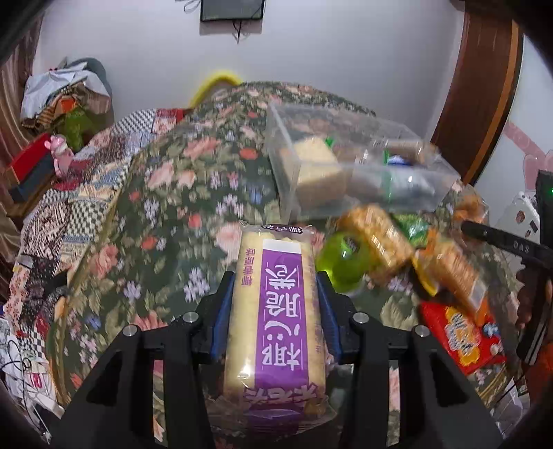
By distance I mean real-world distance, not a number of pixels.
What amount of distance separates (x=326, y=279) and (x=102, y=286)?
9.66 inches

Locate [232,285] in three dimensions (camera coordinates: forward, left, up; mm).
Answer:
(102, 23, -31)

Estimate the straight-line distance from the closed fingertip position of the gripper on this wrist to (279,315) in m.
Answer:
0.044

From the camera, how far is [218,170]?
10.27 inches

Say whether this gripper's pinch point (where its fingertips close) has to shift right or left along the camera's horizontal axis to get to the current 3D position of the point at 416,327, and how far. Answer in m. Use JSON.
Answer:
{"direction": "right", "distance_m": 0.057}

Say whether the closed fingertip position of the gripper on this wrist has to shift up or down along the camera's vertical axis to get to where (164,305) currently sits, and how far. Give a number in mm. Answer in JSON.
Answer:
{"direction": "down", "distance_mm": 31}

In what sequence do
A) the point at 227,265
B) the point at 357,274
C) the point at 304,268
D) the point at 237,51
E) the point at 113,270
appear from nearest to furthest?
the point at 304,268 → the point at 357,274 → the point at 227,265 → the point at 113,270 → the point at 237,51

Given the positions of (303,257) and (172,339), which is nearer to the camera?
(172,339)

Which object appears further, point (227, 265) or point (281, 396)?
point (227, 265)

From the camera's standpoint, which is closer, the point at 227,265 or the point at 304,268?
the point at 304,268

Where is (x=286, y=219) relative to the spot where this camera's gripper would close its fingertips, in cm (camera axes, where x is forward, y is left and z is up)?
(8.7, -1.0, 3.8)

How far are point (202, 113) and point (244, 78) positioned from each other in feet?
3.302

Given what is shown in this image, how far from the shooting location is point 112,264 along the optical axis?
0.203m

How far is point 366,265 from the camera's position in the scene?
158mm

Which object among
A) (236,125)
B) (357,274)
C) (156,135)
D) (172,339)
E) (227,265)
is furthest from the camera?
(156,135)

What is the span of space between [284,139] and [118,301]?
0.748 ft

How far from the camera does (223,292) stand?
0.312 ft

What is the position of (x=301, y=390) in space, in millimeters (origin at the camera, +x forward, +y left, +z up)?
(64, -9, -65)

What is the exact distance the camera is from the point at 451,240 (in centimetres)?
15.1

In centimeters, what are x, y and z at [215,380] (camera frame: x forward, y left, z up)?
(11.1, 4.2, -10.7)

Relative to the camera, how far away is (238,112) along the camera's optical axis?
1.543 ft

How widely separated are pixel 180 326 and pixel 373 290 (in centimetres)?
16.5

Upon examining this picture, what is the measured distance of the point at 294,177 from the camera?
0.173 meters

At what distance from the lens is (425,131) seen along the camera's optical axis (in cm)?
178.9

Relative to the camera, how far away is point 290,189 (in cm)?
18.5

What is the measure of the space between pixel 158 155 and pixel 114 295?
24.6cm

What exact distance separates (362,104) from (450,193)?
5.336 ft
